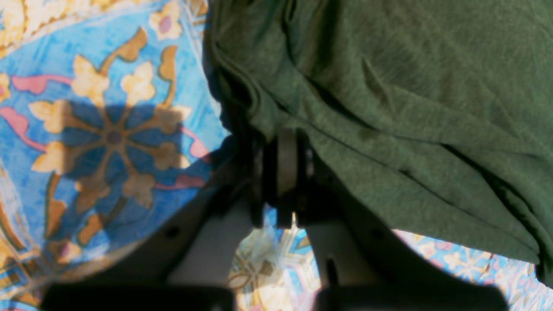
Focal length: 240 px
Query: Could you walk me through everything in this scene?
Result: A dark green piece of fabric, possibly a garment, lies folded and wrinkled across the upper right of the view. Beneath it is a colourful patterned covering with blue areas and flower designs. A dark, blurry gripper reaches in from the bottom and meets the edge of the fabric.
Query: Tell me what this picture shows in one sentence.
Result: A dark gripper is at the edge of a rumpled green cloth lying on a brightly patterned surface.
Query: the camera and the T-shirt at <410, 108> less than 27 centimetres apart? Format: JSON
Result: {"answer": true}
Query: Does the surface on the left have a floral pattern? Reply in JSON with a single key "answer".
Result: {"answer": "yes"}
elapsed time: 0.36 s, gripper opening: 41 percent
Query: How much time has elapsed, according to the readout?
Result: 0.36 s
